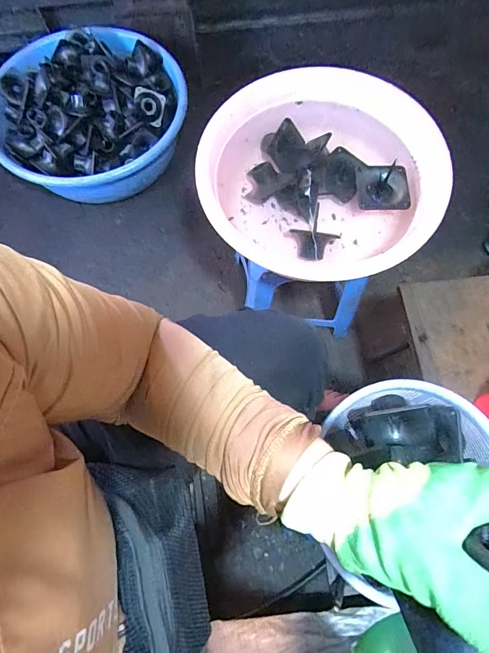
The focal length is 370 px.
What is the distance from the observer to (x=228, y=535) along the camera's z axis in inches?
39.41

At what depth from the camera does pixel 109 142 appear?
1.15m

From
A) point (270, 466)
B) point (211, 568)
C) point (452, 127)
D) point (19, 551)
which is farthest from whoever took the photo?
point (452, 127)

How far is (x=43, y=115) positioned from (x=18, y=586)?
1370mm

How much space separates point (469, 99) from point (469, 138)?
0.507 feet

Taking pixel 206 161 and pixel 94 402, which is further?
pixel 206 161

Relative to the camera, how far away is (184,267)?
4.155 ft

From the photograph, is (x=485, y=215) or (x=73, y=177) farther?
(x=485, y=215)

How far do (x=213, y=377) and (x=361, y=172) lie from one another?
58.7cm

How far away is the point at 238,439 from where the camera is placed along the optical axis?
24.8 centimetres

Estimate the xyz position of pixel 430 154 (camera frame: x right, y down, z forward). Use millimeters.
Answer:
(343, -317, 692)

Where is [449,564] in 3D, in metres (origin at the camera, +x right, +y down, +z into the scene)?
(0.091, 0.106, 0.166)

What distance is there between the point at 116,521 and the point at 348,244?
61.4cm

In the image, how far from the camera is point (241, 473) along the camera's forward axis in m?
0.24

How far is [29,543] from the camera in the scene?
0.15 meters

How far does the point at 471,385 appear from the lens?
25.72 inches

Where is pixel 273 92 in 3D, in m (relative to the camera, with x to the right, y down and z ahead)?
(0.056, -0.452, 0.725)

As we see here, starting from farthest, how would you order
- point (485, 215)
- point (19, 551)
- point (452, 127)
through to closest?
1. point (452, 127)
2. point (485, 215)
3. point (19, 551)

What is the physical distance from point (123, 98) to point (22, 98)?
0.37m

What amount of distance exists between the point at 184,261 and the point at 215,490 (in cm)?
71.9

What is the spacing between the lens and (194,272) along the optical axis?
127.0 cm

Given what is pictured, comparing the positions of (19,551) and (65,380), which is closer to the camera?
(19,551)

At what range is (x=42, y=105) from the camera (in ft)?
3.70
